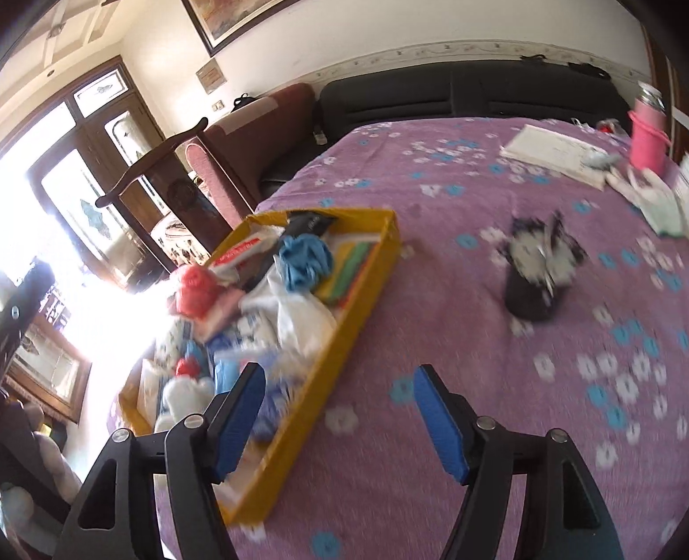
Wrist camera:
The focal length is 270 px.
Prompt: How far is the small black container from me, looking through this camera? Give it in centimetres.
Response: About 15.4cm.

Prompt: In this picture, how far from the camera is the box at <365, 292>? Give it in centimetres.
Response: About 22.2cm.

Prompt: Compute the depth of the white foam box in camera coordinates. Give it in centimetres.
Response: No white foam box visible.

